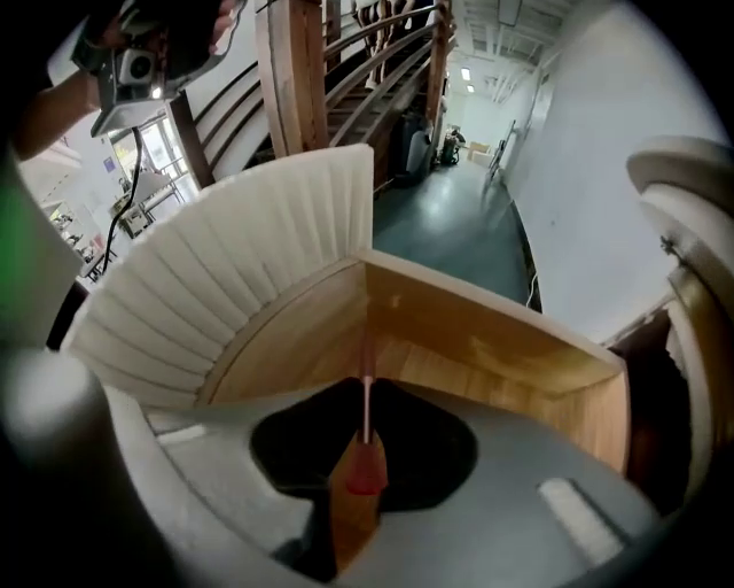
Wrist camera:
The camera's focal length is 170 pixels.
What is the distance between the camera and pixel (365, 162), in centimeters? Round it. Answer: 23 centimeters
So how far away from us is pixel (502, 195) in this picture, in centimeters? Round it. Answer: 195 centimeters
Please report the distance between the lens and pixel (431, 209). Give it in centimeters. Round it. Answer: 153 centimeters
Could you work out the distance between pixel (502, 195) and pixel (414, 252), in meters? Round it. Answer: 2.12 meters
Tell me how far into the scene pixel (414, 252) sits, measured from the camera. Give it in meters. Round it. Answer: 1.20 meters
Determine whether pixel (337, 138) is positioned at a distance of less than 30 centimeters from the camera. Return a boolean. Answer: false
